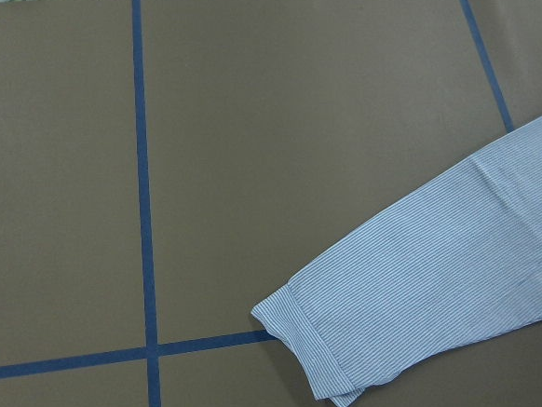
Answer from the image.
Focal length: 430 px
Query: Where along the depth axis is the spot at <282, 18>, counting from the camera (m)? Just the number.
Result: 0.515
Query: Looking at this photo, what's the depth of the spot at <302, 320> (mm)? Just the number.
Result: 394
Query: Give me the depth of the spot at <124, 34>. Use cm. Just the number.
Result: 49.2
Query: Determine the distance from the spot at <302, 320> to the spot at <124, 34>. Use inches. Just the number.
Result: 14.5
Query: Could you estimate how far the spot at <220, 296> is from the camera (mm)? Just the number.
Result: 400
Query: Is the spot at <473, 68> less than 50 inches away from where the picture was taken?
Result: Yep
